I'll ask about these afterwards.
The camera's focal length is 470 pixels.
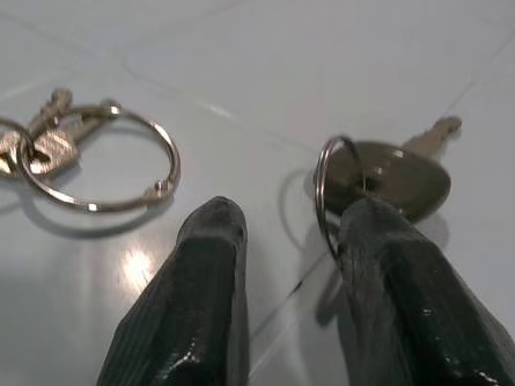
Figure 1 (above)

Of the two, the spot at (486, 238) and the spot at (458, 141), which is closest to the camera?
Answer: the spot at (486, 238)
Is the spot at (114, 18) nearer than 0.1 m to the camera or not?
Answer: no
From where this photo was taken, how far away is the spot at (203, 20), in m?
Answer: 0.200 m
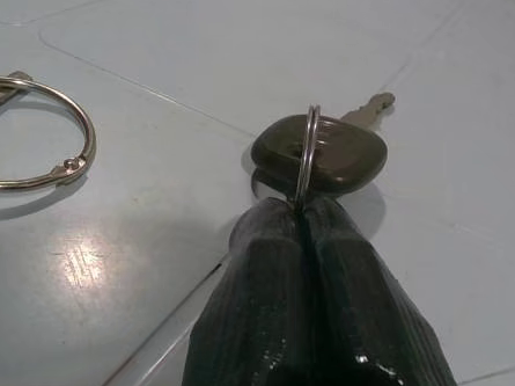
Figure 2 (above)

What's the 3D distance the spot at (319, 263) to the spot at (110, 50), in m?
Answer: 0.123 m
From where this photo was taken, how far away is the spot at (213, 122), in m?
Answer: 0.145 m
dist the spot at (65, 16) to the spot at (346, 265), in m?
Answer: 0.149 m
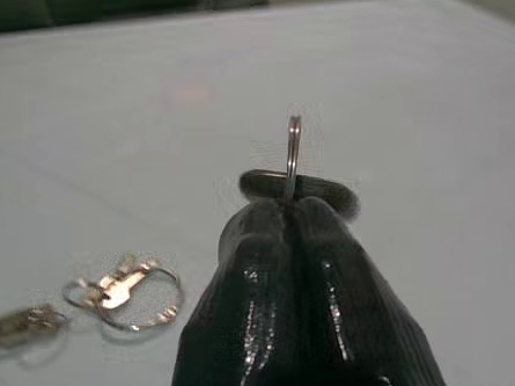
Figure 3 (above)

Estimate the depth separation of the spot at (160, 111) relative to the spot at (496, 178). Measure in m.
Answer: 0.162 m
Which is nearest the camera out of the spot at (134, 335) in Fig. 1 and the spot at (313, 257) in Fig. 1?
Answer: the spot at (134, 335) in Fig. 1
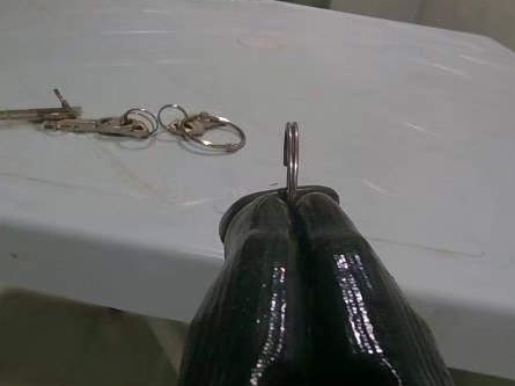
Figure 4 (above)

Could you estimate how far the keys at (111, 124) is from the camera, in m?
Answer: 0.269 m
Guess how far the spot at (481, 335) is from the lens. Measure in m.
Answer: 0.199 m
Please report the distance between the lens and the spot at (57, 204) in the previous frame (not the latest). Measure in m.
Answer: 0.295 m
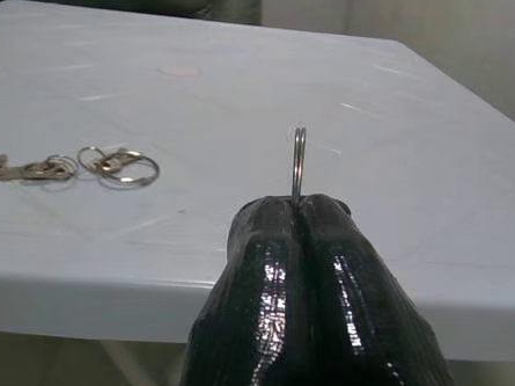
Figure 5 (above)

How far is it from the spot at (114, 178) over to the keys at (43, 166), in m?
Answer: 0.050 m
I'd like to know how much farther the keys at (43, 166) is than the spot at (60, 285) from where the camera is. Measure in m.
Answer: 0.072 m
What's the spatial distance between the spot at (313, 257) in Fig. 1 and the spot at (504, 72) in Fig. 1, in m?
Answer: 0.159 m
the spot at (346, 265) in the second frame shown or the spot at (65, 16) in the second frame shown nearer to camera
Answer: the spot at (346, 265) in the second frame shown
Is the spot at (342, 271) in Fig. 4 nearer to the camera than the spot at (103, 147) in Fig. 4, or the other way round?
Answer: the spot at (342, 271) in Fig. 4
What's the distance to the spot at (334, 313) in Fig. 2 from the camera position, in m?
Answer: 0.064 m
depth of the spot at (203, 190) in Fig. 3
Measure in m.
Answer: 0.286 m
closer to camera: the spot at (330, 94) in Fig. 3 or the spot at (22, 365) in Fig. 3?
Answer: the spot at (22, 365) in Fig. 3
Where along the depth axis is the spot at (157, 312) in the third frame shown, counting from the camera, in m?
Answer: 0.198 m
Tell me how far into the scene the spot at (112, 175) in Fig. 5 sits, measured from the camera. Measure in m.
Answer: 0.311 m
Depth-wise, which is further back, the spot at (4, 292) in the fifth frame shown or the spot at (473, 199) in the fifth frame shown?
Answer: the spot at (473, 199) in the fifth frame shown
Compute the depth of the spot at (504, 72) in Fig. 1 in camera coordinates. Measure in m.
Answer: 0.218 m
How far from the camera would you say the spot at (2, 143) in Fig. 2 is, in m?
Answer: 0.118 m
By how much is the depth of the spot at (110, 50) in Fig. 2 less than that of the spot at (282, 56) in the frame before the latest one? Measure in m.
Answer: 0.323 m
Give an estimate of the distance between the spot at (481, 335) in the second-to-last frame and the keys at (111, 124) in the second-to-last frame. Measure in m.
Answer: 0.216 m
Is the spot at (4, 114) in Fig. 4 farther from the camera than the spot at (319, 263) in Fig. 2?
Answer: yes
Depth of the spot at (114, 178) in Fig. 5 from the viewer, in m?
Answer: 0.308 m
